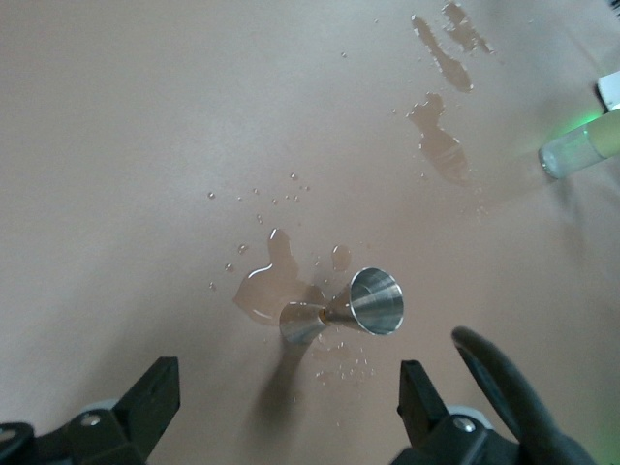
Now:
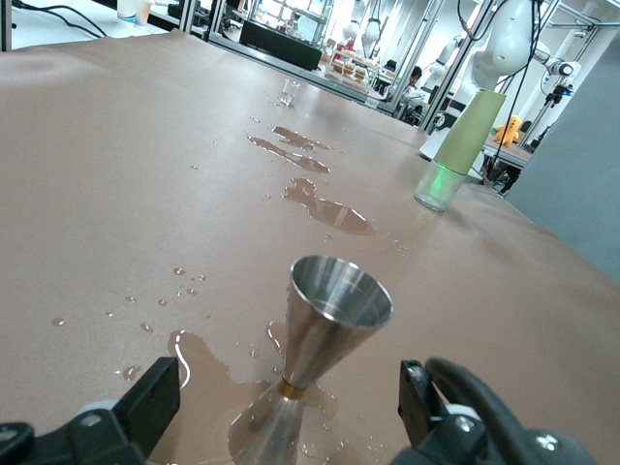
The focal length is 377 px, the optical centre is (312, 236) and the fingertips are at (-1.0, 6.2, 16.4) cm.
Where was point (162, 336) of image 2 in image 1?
[264, 228]
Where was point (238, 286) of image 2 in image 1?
[330, 204]
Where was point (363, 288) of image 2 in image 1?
[394, 302]
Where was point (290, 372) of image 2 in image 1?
[329, 310]
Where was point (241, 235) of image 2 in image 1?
[352, 154]
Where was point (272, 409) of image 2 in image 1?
[311, 319]
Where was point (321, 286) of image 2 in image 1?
[372, 282]
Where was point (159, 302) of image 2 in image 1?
[272, 200]
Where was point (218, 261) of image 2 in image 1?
[324, 175]
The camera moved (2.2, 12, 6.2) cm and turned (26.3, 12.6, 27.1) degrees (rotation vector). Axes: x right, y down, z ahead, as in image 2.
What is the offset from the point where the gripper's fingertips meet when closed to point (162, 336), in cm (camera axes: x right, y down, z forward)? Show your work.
In image 1: (264, 228)
Lens distortion: small
Without the rotation = (264, 228) rotated by (-26.3, -12.6, -27.1) degrees = (214, 462)
Disparity in y = 462 - 336 = 126 px
Pixels from centre = 462 - 236 = 226 px
Depth = (focal length × move down - pixels from centre × move ahead) / disparity = (377 × 12 - 226 × 6.2) / 126 = (4524 - 1401.2) / 126 = 3122.8 / 126 = 24.8 cm
Right of the camera = (x - centre x) × depth / focal length = (162 - 312) × 24.8 / 377 = -9.9 cm
Down from the camera = (y - centre y) × depth / focal length = (336 - 236) × 24.8 / 377 = 6.6 cm
From the fingertips = (right, down, depth) - fingertips = (-9.9, 6.6, 24.8) - (-1.0, 6.2, 16.4) = (-8.9, 0.4, 8.4) cm
Between the fingers? no
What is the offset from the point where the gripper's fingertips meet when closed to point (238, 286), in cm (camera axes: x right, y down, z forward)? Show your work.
In image 1: (330, 204)
Lens distortion: small
Without the rotation = (330, 204) rotated by (-26.3, -12.6, -27.1) degrees = (272, 394)
Disparity in y = 394 - 286 = 108 px
Pixels from centre = 394 - 236 = 158 px
Depth = (focal length × move down - pixels from centre × move ahead) / disparity = (377 × 12 - 158 × 6.2) / 108 = (4524 - 979.6) / 108 = 3544.4 / 108 = 32.8 cm
Right of the camera = (x - centre x) × depth / focal length = (238 - 312) × 32.8 / 377 = -6.4 cm
Down from the camera = (y - centre y) × depth / focal length = (286 - 236) × 32.8 / 377 = 4.4 cm
From the fingertips = (right, down, depth) - fingertips = (-6.4, 4.4, 32.8) - (-1.0, 6.2, 16.4) = (-5.4, -1.8, 16.4) cm
Between the fingers? no
